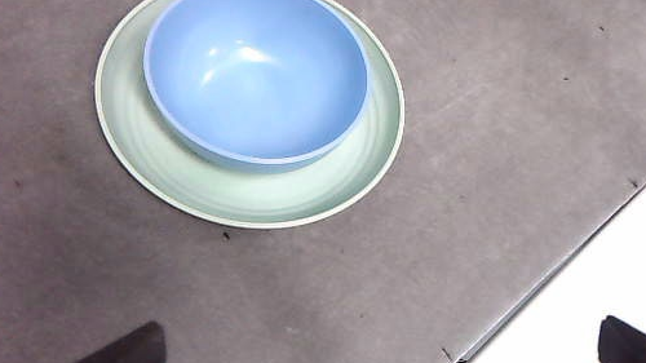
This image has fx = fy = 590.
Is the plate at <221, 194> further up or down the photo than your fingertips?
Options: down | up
up
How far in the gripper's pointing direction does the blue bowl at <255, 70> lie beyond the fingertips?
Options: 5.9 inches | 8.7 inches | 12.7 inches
12.7 inches
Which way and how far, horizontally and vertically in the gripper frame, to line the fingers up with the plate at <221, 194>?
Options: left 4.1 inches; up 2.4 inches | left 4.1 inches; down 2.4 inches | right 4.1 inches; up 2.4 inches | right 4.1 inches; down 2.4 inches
left 4.1 inches; down 2.4 inches
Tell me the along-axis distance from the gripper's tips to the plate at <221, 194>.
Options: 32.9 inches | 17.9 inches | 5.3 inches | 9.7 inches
9.7 inches
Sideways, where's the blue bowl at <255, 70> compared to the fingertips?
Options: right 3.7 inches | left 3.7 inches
left 3.7 inches
